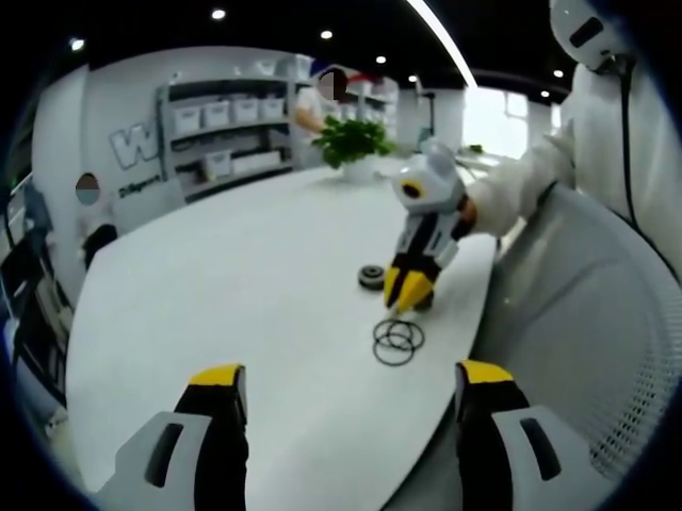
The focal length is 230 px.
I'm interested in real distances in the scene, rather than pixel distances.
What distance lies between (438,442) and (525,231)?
13.67 inches

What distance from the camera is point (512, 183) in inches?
9.85

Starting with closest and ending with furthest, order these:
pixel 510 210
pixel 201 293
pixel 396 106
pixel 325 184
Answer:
pixel 510 210 → pixel 201 293 → pixel 325 184 → pixel 396 106

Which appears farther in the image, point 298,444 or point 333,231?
point 333,231

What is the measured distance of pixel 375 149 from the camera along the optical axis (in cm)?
85.8

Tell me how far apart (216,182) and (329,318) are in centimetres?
224.2

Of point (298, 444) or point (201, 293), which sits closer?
point (298, 444)

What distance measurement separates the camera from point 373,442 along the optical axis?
139mm

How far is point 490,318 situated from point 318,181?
0.949 m

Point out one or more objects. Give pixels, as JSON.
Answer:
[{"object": "grey mesh chair", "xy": [597, 320]}]

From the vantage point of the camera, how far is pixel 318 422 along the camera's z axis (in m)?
0.157

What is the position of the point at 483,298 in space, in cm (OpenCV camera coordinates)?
(19.7, 5.5, 28.2)

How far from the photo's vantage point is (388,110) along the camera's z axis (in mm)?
3795

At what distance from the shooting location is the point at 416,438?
0.454 ft

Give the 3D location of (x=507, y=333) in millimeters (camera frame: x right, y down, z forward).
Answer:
(187, 85, 205)

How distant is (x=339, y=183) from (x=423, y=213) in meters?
0.748

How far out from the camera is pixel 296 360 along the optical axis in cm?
21.6

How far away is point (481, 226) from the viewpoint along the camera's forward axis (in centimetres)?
26.9
